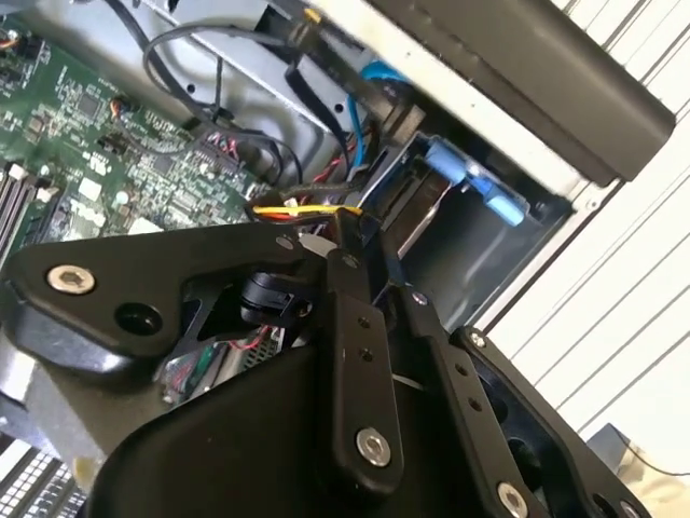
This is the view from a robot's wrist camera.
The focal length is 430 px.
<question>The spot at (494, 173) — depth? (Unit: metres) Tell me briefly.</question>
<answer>The distance from the camera to the spot at (494, 173) is 0.171 metres.</answer>
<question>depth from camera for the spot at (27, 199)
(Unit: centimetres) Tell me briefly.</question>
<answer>The estimated depth of the spot at (27, 199) from the camera is 28.7 centimetres.</answer>
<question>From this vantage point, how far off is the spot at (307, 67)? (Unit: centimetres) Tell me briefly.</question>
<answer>The distance between the lens and the spot at (307, 67) is 20.6 centimetres.</answer>
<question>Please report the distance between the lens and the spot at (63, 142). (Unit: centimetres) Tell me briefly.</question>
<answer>Seen from the camera, the spot at (63, 142) lies at a depth of 29.4 centimetres.</answer>
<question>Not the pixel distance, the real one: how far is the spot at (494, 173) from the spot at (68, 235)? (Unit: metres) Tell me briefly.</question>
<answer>Going straight from the spot at (494, 173) to the spot at (68, 235) covers 0.307 metres.</answer>
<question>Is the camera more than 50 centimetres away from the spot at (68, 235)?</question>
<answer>No</answer>
